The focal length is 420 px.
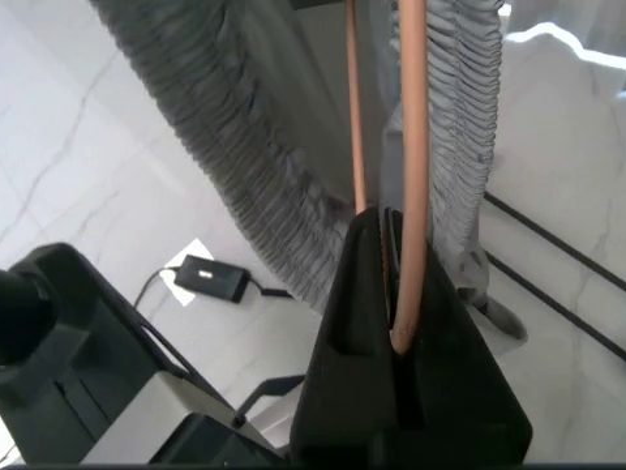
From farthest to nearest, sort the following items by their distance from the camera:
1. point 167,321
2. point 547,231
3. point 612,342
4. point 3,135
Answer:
point 3,135 → point 167,321 → point 547,231 → point 612,342

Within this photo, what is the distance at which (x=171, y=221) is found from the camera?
1.38 m

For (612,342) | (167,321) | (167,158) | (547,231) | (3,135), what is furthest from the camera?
(3,135)

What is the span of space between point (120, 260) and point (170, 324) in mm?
290

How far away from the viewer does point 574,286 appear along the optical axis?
0.99 meters

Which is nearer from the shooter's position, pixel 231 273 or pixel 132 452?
pixel 132 452

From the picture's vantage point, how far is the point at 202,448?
0.36 m

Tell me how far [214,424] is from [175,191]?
117.2 centimetres

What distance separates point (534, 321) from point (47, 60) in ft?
7.18

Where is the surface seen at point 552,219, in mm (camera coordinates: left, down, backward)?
(-643, -40, -1078)

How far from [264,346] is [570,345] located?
762mm

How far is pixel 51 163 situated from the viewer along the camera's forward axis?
1638 millimetres

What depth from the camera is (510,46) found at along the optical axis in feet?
4.43

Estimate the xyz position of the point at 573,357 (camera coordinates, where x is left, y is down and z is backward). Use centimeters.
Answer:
(-60.8, 28.5, -93.0)

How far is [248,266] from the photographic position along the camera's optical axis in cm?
124.4

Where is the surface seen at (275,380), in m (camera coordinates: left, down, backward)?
(0.074, 0.296, -0.866)

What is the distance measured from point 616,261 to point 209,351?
1.08 meters

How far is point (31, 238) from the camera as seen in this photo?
1.50 meters

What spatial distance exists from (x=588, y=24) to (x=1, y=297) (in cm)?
154.1

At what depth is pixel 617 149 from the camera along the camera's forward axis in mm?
1108

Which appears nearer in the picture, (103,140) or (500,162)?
(500,162)

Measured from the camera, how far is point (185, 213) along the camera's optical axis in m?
1.38
